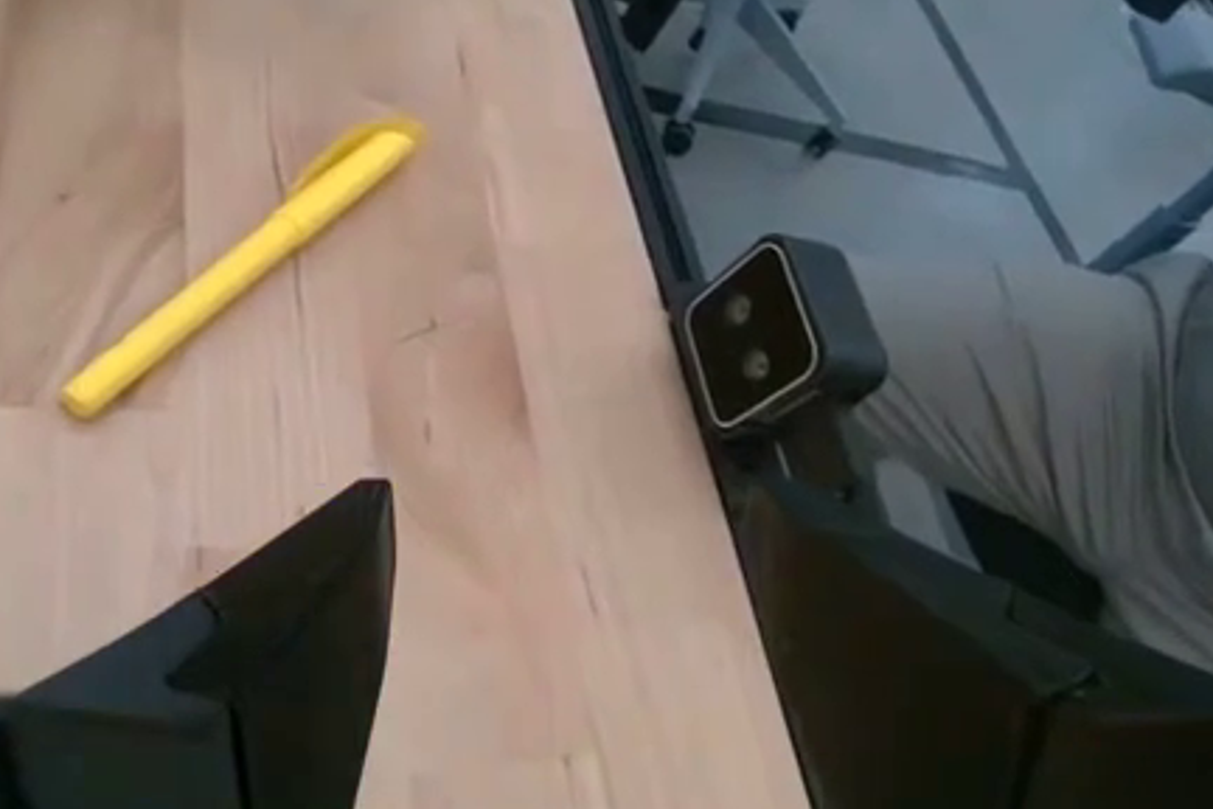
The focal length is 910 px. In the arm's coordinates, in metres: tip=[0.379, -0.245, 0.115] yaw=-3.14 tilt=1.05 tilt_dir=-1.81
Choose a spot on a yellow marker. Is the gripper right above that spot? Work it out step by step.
Yellow marker: at (240, 273)
Where the gripper would land: (338, 756)
Gap right in the picture ≈ -0.043 m
Gap up in the picture ≈ 0.110 m
Picture right, in the arm's axes = (cos(yaw), sin(yaw)) = (cos(-3.14), sin(-3.14)) = (-1.000, -0.002)
Picture up, in the arm's axes = (-sin(yaw), cos(yaw)) = (0.002, -1.000)
Move = gap right × picture right + gap up × picture up = -0.043 × (-1.000, -0.002) + 0.110 × (0.002, -1.000) = (0.043, -0.110) m
Goal = tip + move = (0.379, -0.245) + (0.043, -0.110) = (0.422, -0.355) m
Length of the move = √(0.043² + (-0.110)²) = 0.118 m
Lined up (within 0.02 m)? 0.118 ≥ 0.02, so no
